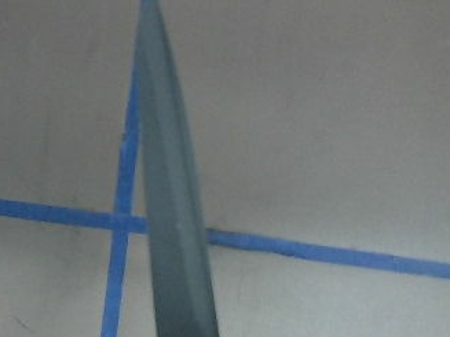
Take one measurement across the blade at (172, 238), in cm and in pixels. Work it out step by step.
Real size ~ 1.4 cm
Opposite edges: (148, 241), (205, 236)
Size in pixels = sqrt((205 - 148)**2 + (241 - 236)**2) = 57 px
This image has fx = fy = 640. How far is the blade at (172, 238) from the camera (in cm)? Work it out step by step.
Distance from the camera = focal length * real size / size in pixels = 640 * 1.4 / 57 = 15.7 cm
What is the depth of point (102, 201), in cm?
38.6
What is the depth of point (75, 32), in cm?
37.7
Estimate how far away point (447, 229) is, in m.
0.399
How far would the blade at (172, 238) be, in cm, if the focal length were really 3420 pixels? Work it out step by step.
Distance from the camera = focal length * real size / size in pixels = 3420 * 1.4 / 57 = 84.0 cm
